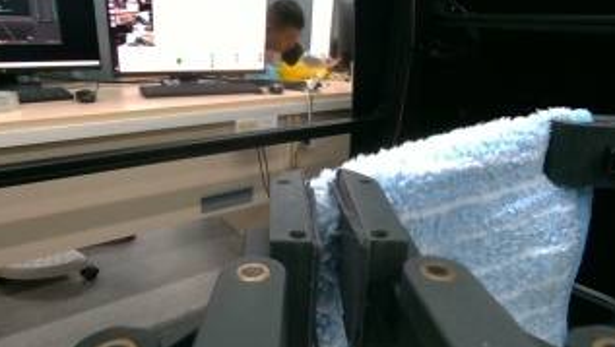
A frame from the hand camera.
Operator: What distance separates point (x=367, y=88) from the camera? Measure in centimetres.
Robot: 138.8 cm
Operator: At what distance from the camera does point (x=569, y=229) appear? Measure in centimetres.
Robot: 17.3 cm
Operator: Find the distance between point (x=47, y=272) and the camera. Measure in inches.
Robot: 59.3 in
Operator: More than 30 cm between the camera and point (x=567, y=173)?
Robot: nope
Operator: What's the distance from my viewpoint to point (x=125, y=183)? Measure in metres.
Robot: 1.277 m
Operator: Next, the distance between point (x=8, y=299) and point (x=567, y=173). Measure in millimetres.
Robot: 1823 mm
